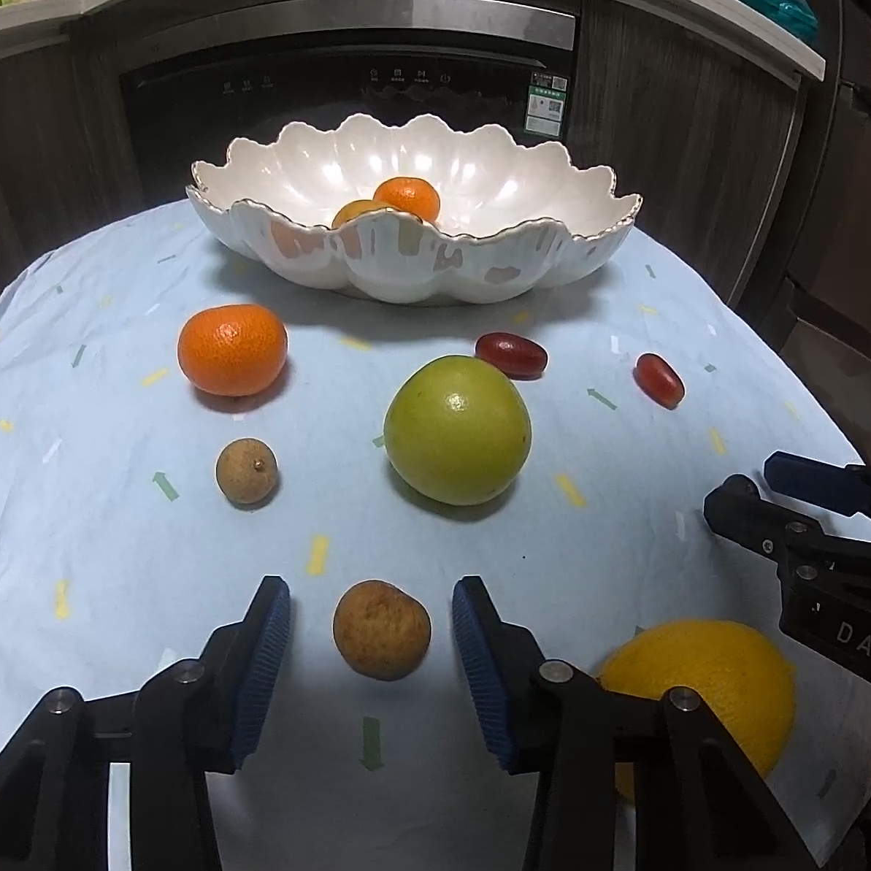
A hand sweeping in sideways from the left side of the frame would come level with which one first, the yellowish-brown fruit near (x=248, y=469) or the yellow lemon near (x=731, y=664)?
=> The yellowish-brown fruit.
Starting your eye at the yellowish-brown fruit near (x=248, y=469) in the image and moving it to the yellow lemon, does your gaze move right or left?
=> Right.
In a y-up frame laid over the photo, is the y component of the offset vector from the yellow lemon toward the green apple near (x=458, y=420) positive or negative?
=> Positive.
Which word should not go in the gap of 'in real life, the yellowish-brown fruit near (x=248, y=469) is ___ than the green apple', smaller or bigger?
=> Bigger.
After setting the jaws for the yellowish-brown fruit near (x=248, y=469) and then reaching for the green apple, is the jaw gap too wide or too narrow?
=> Too narrow.
